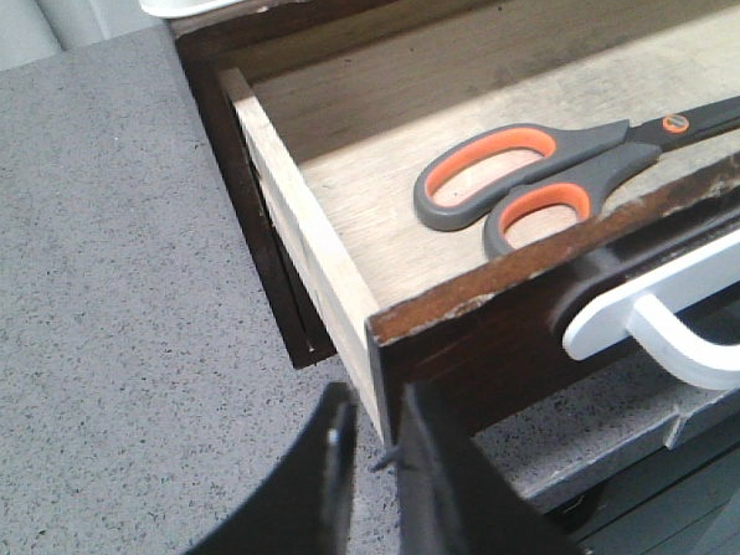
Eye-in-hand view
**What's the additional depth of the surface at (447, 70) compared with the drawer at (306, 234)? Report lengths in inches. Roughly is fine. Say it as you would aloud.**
five inches

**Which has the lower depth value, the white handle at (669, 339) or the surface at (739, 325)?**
the white handle at (669, 339)

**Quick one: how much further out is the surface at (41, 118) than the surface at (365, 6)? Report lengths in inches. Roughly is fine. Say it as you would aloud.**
fourteen inches

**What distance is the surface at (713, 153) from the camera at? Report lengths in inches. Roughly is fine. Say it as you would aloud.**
eleven inches

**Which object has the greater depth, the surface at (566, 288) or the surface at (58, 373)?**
the surface at (58, 373)

